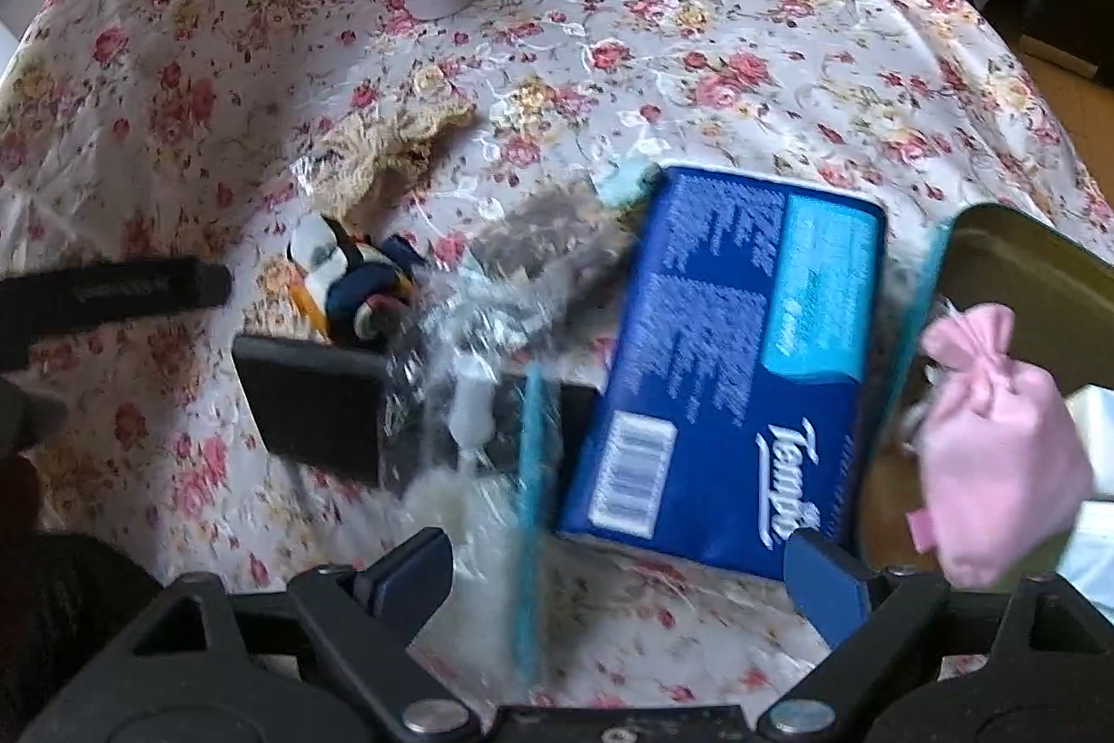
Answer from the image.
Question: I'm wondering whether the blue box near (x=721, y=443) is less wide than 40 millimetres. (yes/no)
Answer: No.

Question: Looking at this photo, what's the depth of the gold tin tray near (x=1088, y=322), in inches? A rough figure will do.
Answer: About 10 inches.

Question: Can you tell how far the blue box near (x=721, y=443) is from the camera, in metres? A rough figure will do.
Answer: 0.21 metres, roughly.

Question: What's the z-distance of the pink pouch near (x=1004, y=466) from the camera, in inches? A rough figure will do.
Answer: 8 inches, roughly.

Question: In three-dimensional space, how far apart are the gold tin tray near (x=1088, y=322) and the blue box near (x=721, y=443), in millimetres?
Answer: Straight line: 232 millimetres.

